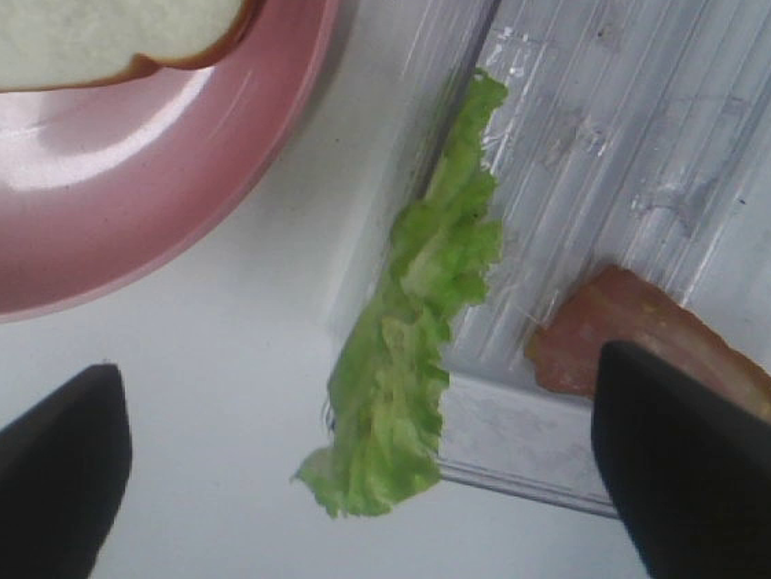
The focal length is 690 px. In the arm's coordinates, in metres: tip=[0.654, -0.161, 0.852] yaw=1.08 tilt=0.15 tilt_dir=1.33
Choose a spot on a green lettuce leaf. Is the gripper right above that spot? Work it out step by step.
Green lettuce leaf: at (441, 283)
Spot straight below the gripper: (294, 218)
Offset right in the image ≈ 0.046 m
Offset up in the image ≈ -0.020 m
Image right, in the arm's axes = (cos(yaw), sin(yaw)) = (cos(1.08), sin(1.08)) = (0.471, 0.882)
Image up, in the arm's axes = (-sin(yaw), cos(yaw)) = (-0.882, 0.471)
Move = offset right * image right + offset up * image up = 0.046 * (0.471, 0.882) + (-0.020) * (-0.882, 0.471) = (0.039, 0.031) m
Target = tip + move = (0.654, -0.161) + (0.039, 0.031) = (0.693, -0.130) m
Length of the move = sqrt(0.039^2 + 0.031^2) = 0.050 m
Lined up (within 0.02 m)? 0.050 >= 0.02, so no
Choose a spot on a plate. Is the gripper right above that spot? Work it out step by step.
Plate: at (51, 197)
Spot straight below the gripper: (294, 218)
Offset right in the image ≈ -0.071 m
Offset up in the image ≈ 0.010 m
Image right, in the arm's axes = (cos(yaw), sin(yaw)) = (cos(1.08), sin(1.08)) = (0.471, 0.882)
Image up, in the arm's axes = (-sin(yaw), cos(yaw)) = (-0.882, 0.471)
Move = offset right * image right + offset up * image up = -0.071 * (0.471, 0.882) + 0.010 * (-0.882, 0.471) = (-0.042, -0.058) m
Target = tip + move = (0.654, -0.161) + (-0.042, -0.058) = (0.612, -0.219) m
Length of the move = sqrt((-0.042)^2 + (-0.058)^2) = 0.072 m
Lined up (within 0.02 m)? 0.072 >= 0.02, so no
